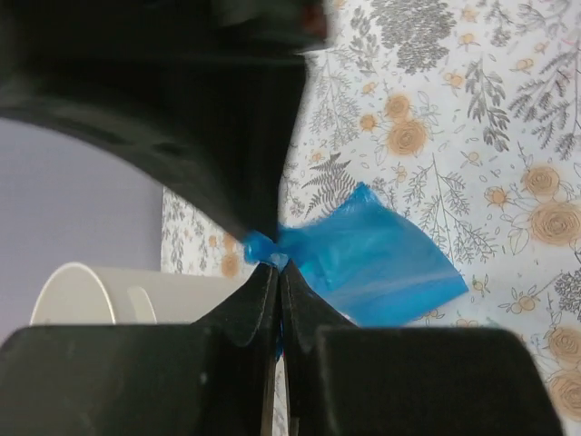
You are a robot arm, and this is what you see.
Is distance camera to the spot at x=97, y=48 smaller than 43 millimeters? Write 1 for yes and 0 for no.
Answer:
0
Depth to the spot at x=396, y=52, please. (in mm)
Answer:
approximately 434 millimeters
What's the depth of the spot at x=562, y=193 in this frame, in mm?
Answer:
approximately 319 millimeters
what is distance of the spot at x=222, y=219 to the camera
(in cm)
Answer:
approximately 13.3 centimeters
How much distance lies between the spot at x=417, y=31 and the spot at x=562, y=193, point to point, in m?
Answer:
approximately 0.244 meters
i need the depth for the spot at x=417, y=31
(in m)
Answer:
approximately 0.421 meters
